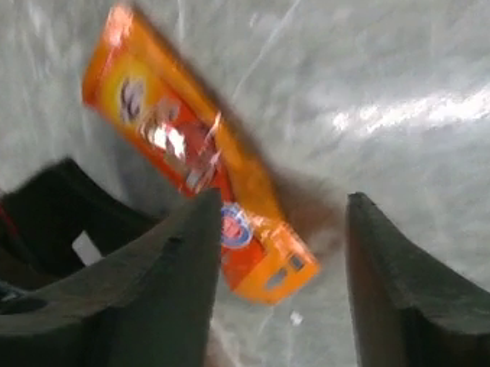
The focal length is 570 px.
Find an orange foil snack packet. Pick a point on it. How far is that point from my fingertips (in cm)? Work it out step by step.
Where the fingertips would meet: pixel (281, 203), depth ≈ 14.9 cm
Orange foil snack packet: pixel (138, 84), depth ≈ 31.6 cm
Forward = object depth - fingertip depth = 31.6 - 14.9 = 16.7 cm
Right of the fingertips ≈ -8.6 cm
Down from the fingertips ≈ -4.5 cm
Straight-line distance = √(forward² + right² + down²) = √(16.7² + (-8.6)² + (-4.5)²) = 19.3 cm
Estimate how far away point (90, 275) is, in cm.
8.9
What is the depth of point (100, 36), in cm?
35.0
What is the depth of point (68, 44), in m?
0.374
